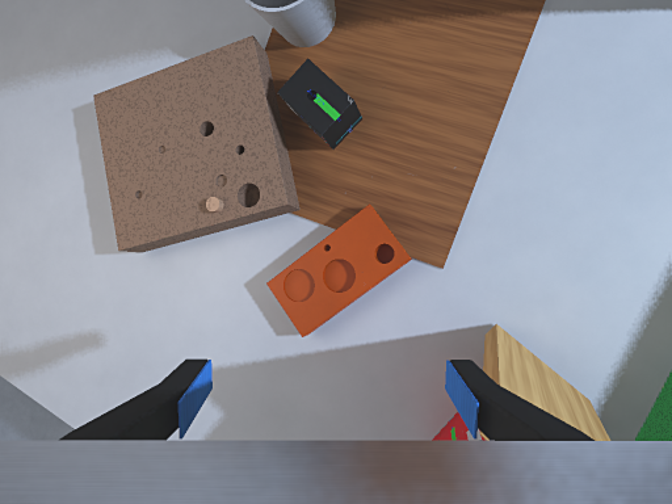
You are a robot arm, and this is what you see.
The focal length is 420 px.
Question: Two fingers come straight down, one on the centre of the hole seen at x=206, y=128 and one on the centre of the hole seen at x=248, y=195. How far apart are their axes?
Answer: 0.082 m

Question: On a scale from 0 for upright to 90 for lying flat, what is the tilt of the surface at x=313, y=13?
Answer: 9°

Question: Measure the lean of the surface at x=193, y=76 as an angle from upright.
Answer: 90°

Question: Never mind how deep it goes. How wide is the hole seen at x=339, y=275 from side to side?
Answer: 0.031 m

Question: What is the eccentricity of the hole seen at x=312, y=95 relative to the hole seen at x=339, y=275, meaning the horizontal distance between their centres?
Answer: 0.163 m

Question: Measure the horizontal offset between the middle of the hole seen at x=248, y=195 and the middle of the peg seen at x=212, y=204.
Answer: 0.034 m

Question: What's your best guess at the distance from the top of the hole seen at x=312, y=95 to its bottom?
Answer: 0.005 m

